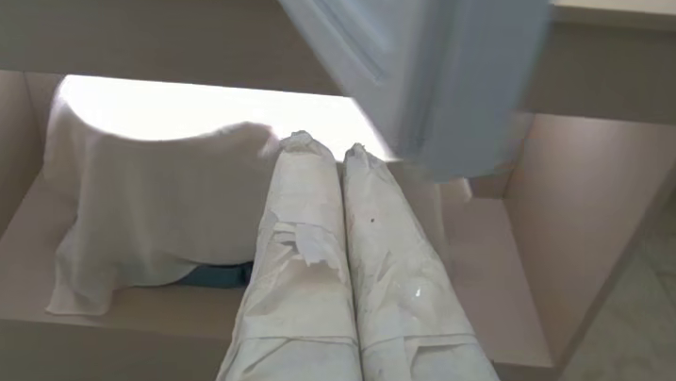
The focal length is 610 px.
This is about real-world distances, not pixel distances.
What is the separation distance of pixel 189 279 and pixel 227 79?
0.400m

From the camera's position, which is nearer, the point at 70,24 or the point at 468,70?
the point at 468,70

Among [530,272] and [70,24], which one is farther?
[530,272]

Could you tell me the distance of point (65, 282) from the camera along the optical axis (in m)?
0.842

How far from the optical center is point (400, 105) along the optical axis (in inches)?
10.17

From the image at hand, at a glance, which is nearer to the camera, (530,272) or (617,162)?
(617,162)

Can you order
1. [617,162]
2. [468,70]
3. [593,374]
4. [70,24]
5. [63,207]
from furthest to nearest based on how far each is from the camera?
[593,374] → [63,207] → [617,162] → [70,24] → [468,70]

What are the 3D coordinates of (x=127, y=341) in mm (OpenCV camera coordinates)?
(-293, 211, 825)

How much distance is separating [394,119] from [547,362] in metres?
0.696

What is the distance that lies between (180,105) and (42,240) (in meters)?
0.337

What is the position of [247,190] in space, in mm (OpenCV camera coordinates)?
(-116, -1, 774)

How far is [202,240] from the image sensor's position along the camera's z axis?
0.810m

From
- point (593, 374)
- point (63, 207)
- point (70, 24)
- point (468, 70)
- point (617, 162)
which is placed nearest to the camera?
point (468, 70)

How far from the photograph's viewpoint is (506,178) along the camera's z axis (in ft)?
3.596

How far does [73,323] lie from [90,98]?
1.008ft

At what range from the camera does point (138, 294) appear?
850 millimetres

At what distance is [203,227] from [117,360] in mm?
248

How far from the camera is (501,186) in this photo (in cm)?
110.8

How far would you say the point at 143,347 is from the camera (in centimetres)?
83.4

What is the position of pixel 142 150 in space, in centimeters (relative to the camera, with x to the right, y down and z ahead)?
(-24.2, -5.0, 74.1)

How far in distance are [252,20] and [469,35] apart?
31.5cm

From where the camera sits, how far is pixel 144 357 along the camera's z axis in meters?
0.846

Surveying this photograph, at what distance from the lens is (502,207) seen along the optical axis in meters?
1.100
